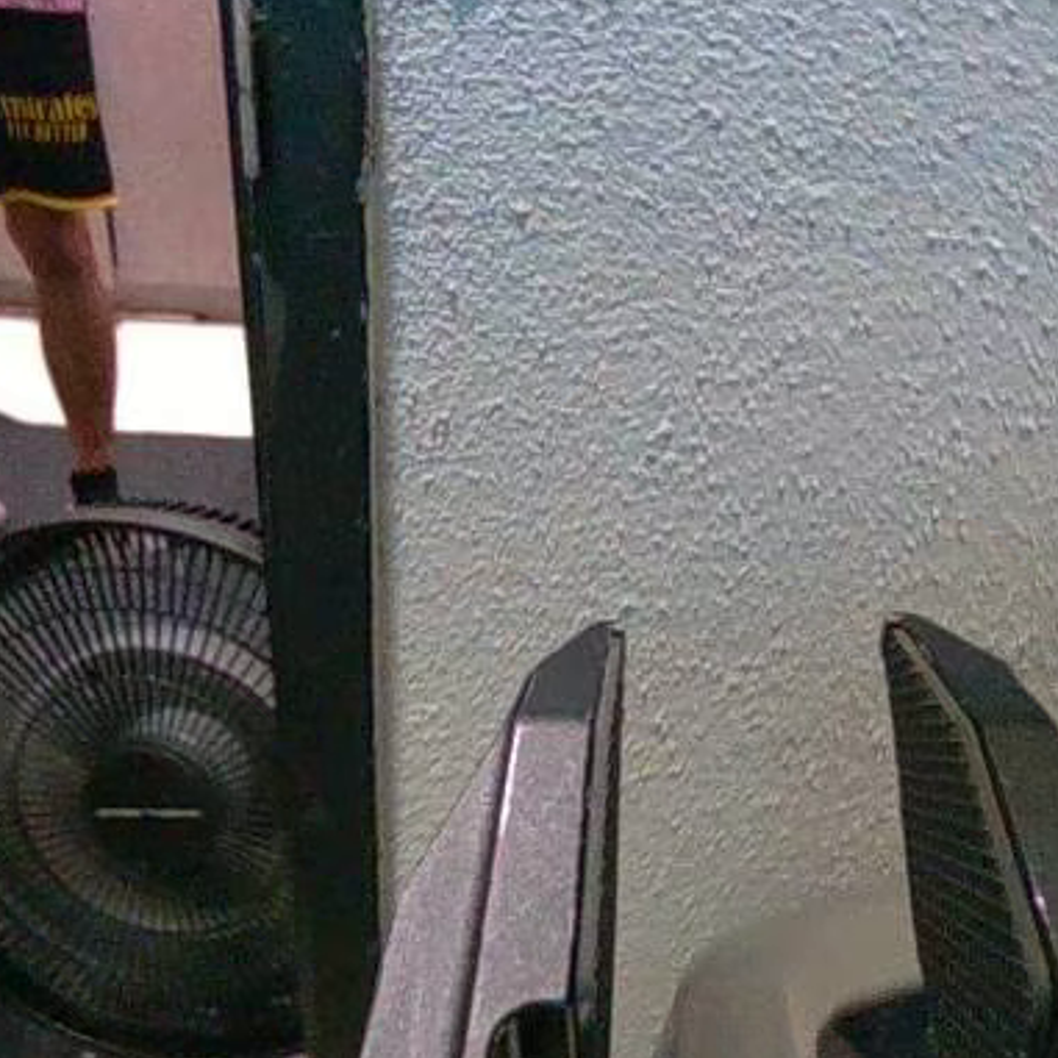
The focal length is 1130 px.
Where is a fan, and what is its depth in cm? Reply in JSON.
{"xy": [87, 784], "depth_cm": 60.8}
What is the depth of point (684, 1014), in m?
0.149
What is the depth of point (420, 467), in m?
0.242
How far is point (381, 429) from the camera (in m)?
0.236
